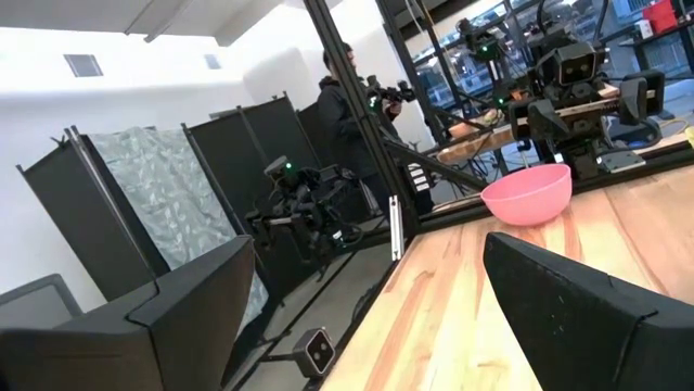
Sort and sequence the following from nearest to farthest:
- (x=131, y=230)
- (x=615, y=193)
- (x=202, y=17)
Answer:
1. (x=615, y=193)
2. (x=131, y=230)
3. (x=202, y=17)

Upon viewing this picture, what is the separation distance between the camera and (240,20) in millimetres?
4231

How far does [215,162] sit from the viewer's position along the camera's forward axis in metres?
2.944

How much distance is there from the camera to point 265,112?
3470 mm

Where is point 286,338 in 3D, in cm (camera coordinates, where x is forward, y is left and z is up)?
(253.8, 42.0, -105.0)

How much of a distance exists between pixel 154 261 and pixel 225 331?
2.328 m

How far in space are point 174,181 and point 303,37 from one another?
241.8cm

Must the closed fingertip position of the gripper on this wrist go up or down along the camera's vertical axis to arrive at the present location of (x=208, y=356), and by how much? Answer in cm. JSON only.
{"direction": "down", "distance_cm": 1.8}

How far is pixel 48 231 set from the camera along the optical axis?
2.471 meters

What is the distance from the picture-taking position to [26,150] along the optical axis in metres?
2.646

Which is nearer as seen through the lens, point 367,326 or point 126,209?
point 367,326

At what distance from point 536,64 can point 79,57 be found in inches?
154.48

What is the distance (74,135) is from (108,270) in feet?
2.799

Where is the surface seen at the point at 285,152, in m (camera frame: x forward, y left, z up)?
(3.528, 0.591, 0.394)

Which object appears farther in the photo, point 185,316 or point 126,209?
point 126,209

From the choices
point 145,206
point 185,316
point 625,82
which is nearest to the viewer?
point 185,316

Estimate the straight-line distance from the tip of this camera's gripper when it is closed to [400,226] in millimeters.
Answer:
687

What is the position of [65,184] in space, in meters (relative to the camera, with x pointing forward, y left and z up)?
(2.090, 1.669, 0.048)

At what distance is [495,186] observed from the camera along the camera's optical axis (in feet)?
2.244

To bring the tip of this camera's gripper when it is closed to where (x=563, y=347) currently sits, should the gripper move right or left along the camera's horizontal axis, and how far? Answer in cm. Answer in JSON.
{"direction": "right", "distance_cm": 3.9}

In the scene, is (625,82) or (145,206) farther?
(145,206)

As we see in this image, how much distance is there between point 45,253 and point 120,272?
728 millimetres

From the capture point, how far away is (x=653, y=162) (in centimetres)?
59.2

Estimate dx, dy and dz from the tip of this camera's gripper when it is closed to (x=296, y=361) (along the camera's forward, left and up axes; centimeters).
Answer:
(35.0, 7.4, -20.1)

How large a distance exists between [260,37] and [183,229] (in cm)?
274.2

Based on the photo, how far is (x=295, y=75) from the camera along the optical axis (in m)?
4.187

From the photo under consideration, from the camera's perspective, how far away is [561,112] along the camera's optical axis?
1.686ft
